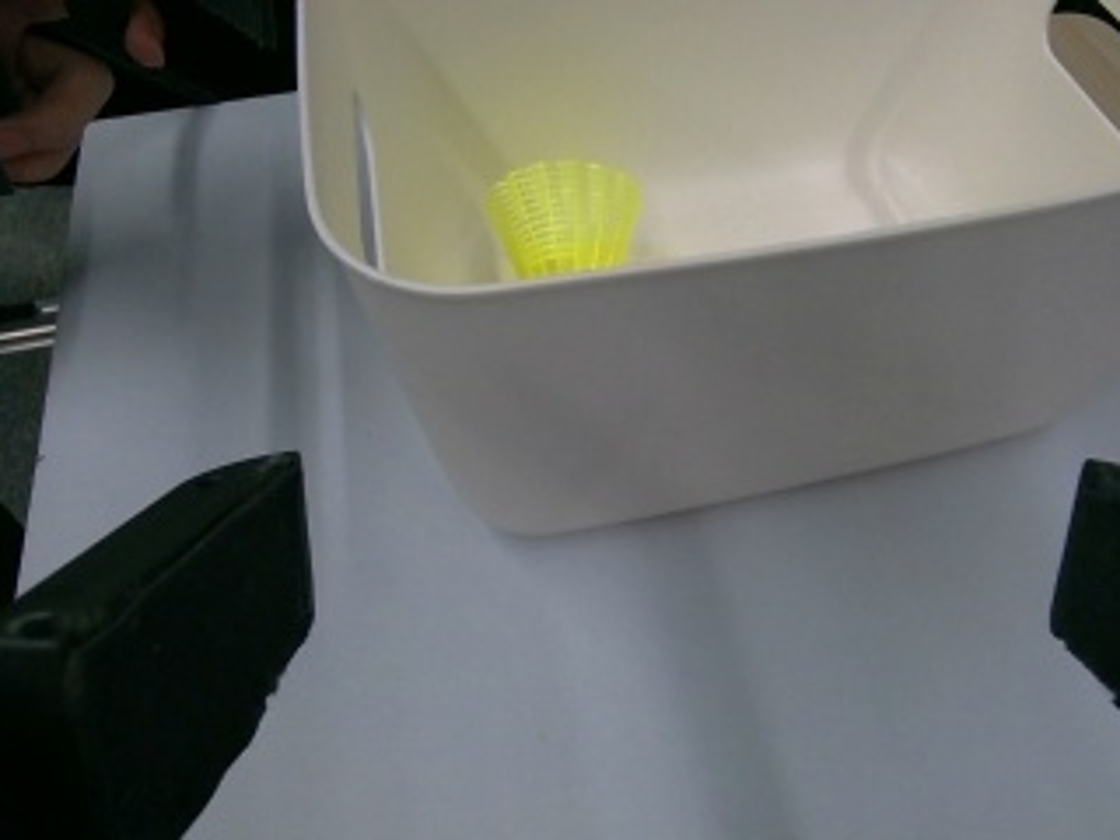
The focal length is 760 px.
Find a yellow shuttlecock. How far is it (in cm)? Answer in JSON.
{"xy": [561, 201], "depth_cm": 29.4}
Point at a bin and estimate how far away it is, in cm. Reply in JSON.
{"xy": [922, 246], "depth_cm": 16.1}
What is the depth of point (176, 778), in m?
0.063
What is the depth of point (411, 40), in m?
0.279
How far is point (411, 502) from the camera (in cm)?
28.9
